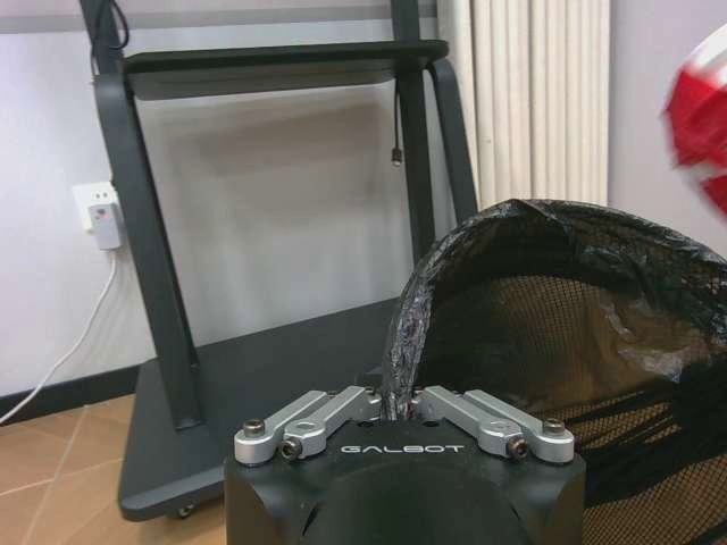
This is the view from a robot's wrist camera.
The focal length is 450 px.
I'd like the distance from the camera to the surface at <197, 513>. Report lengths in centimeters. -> Approximately 60.1 cm
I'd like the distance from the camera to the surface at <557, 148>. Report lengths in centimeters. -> Approximately 96.8 cm
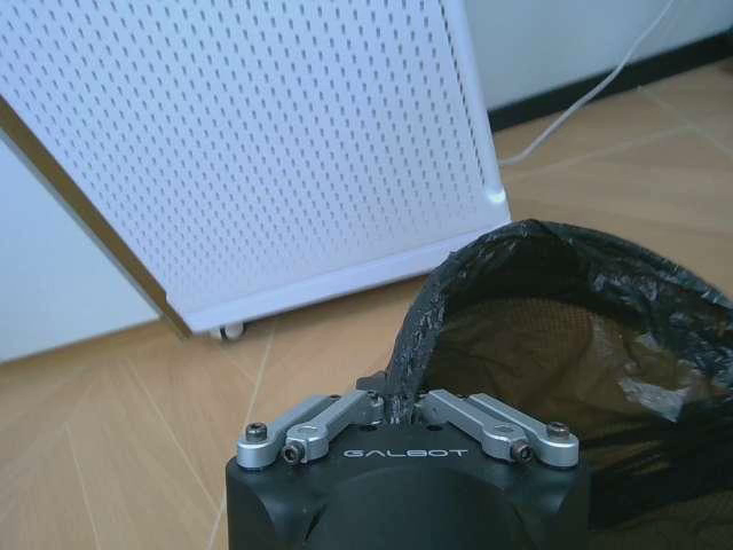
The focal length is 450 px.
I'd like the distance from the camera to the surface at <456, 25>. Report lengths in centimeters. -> Approximately 48.4 cm
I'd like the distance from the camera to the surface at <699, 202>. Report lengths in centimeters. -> Approximately 66.8 cm
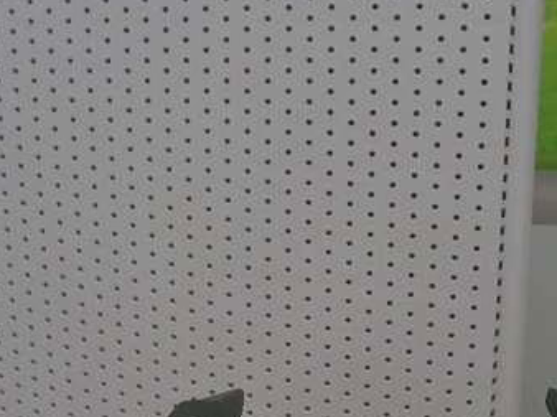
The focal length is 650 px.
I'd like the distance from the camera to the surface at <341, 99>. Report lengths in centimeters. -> Approximately 51.1 cm
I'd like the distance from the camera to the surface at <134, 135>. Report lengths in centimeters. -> Approximately 56.1 cm
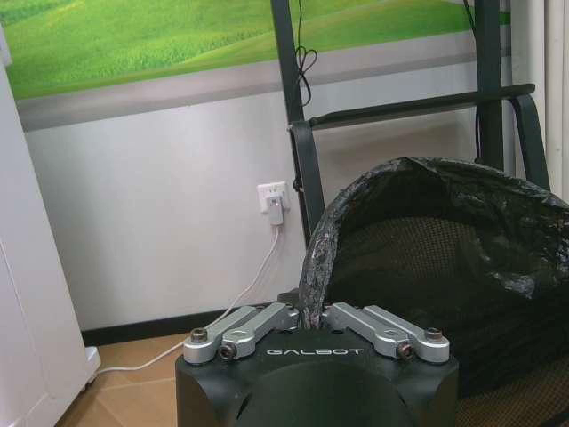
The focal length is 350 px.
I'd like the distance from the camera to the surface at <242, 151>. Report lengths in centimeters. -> Approximately 102.1 cm
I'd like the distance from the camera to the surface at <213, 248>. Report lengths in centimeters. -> Approximately 107.7 cm
